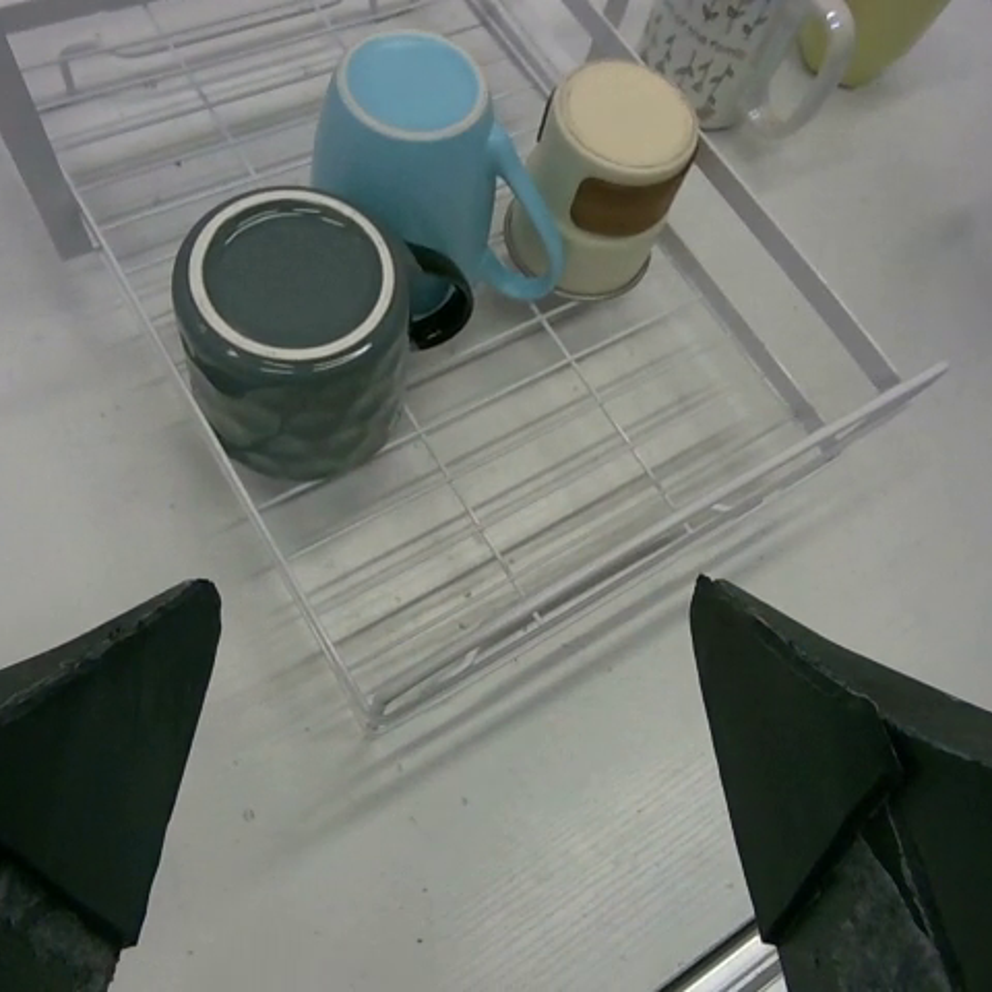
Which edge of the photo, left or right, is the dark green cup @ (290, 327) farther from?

right

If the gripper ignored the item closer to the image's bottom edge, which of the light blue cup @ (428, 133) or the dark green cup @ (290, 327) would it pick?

the light blue cup

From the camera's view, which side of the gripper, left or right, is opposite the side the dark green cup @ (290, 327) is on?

right

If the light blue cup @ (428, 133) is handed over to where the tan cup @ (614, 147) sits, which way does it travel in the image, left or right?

right

